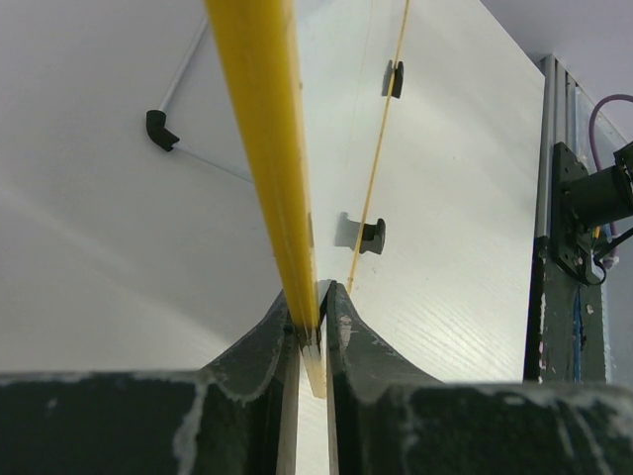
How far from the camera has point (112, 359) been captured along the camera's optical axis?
202 millimetres

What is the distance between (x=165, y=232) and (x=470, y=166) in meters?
0.319

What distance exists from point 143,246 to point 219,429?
0.210 meters

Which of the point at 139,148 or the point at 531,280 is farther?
the point at 531,280

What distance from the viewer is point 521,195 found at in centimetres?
47.9

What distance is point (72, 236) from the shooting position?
0.208 m

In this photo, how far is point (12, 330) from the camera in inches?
7.24

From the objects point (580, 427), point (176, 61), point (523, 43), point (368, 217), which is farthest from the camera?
point (523, 43)

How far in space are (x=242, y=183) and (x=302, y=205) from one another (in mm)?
219

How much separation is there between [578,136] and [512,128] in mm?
177

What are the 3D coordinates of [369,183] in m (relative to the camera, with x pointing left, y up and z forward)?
(-0.042, 0.043, 0.339)

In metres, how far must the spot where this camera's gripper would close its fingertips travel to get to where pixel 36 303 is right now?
0.133

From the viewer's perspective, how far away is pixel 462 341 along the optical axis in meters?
0.345

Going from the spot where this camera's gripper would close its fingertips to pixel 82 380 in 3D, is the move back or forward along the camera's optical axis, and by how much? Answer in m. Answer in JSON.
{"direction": "back", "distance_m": 0.114}

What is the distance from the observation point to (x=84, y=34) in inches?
9.63

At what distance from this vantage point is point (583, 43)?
659 millimetres

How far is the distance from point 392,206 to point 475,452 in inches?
12.73

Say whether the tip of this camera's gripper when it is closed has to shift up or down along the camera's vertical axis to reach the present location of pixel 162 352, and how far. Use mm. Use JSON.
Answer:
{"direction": "down", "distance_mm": 39}

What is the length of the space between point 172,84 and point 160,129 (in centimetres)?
3.7

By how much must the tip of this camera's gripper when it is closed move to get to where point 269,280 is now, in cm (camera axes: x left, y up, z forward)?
(2.7, -0.7, 11.3)

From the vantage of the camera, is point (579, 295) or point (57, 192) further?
point (579, 295)

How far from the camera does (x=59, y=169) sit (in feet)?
0.704

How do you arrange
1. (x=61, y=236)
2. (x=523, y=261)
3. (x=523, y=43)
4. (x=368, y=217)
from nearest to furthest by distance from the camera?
(x=61, y=236)
(x=368, y=217)
(x=523, y=261)
(x=523, y=43)

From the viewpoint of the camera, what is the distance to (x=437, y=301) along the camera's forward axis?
34.3cm

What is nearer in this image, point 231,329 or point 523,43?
point 231,329

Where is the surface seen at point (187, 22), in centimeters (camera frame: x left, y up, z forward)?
(8.8, 14.6, 28.9)

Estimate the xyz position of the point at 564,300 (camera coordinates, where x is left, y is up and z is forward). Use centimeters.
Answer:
(-26.6, -6.7, 45.4)
